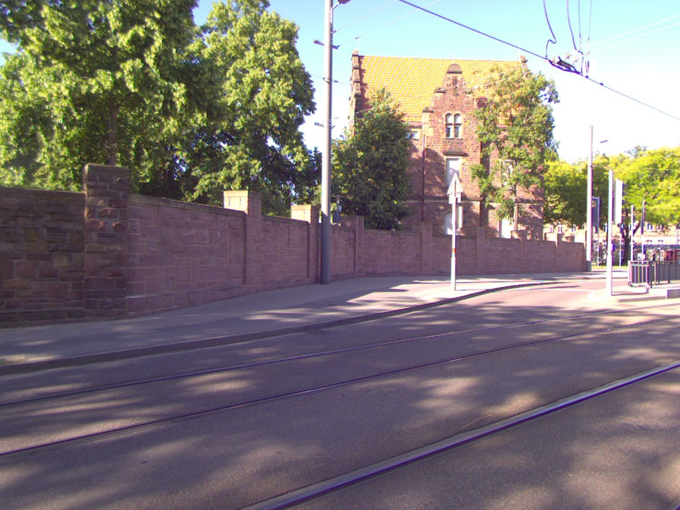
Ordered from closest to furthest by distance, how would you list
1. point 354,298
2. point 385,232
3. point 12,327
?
point 12,327, point 354,298, point 385,232

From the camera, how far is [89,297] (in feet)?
28.4

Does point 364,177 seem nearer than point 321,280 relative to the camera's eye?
No

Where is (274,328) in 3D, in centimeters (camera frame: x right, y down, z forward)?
(-118, 127, 864)

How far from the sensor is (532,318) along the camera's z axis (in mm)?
10771

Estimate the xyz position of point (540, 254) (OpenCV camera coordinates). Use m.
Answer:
(13.62, -0.08, 32.93)

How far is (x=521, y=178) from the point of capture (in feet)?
124

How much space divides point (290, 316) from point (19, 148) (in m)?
11.1

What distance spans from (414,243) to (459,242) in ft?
12.7

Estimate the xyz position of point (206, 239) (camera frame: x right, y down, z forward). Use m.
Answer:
(-3.20, -0.36, 11.41)

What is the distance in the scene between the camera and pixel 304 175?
34961 millimetres

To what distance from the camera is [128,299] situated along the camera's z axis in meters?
9.07

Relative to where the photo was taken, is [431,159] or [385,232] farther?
[431,159]

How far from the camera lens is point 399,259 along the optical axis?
77.1ft

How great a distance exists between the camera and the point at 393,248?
23.2 m

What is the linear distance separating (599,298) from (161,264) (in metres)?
12.9

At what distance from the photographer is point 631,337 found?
28.0 feet

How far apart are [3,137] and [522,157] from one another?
33.5m

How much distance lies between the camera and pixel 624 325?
1005 centimetres

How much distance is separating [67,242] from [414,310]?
25.2 ft

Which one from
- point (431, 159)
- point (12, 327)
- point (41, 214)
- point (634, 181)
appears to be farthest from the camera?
point (634, 181)

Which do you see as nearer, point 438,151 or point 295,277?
point 295,277

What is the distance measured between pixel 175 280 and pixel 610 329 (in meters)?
8.90
